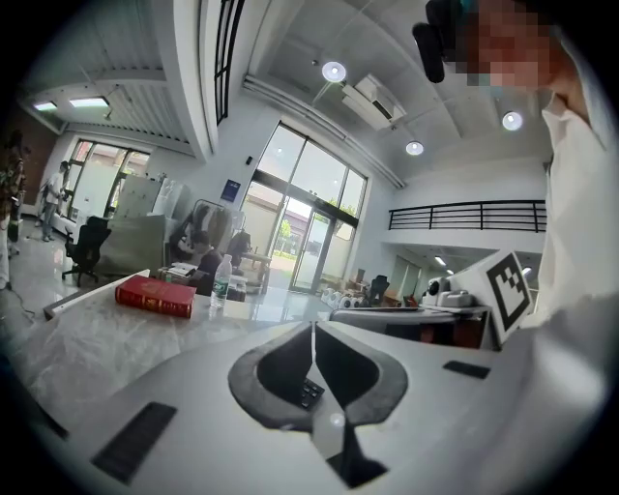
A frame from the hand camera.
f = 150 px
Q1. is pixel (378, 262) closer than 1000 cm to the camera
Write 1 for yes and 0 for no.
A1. 1

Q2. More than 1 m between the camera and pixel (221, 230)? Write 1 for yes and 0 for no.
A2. 1

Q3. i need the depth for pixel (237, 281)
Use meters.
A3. Approximately 2.170 m.

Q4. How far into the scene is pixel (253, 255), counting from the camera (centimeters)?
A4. Pixel (253, 255) sits about 303.2 cm away.

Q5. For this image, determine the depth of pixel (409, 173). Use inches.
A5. Roughly 178.3 in.

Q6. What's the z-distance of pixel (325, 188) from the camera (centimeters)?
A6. Pixel (325, 188) sits about 411.9 cm away.

